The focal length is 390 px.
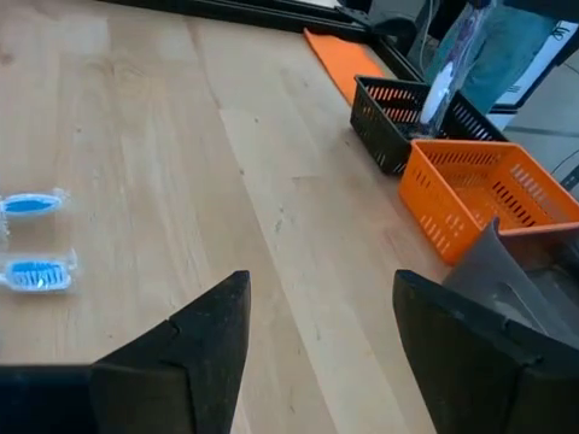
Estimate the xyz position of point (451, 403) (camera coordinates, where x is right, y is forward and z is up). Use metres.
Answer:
(0.032, 0.077, -0.037)

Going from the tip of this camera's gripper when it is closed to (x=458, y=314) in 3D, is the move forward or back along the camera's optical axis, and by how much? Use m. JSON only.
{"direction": "back", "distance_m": 0.033}

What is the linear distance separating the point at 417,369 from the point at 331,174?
0.969 feet

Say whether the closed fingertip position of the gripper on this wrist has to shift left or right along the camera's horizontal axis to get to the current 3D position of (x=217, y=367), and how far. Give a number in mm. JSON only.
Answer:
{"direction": "left", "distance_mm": 22}

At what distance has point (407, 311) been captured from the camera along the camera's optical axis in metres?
0.10

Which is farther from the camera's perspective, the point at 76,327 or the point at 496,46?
the point at 496,46

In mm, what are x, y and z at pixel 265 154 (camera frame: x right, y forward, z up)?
(-22, 365, 58)

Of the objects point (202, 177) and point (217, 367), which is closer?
point (217, 367)

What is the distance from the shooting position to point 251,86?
437 millimetres

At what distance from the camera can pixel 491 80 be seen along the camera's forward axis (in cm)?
170.5

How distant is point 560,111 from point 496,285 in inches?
140.72

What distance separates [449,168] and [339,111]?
0.467ft

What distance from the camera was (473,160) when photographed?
0.40 metres

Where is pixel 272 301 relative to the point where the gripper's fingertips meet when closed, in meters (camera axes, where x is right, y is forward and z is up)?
(-0.020, 0.152, -0.038)

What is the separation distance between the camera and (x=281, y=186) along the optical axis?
342mm

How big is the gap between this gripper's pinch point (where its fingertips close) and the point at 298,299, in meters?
0.17

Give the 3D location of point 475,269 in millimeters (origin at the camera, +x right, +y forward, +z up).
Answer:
(126, 265, -35)

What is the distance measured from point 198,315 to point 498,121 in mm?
2700

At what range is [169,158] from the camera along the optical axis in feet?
1.05

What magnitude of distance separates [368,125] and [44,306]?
0.33 metres

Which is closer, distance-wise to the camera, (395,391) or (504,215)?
(395,391)

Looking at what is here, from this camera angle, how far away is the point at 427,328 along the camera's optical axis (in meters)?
0.09

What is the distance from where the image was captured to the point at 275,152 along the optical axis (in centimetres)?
37.2

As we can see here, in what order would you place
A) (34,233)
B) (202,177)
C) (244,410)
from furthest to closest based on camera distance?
(202,177)
(34,233)
(244,410)

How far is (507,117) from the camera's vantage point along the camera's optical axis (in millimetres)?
2403

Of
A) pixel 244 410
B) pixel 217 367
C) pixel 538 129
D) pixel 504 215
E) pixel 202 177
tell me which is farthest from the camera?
pixel 538 129

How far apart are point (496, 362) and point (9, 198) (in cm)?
26.4
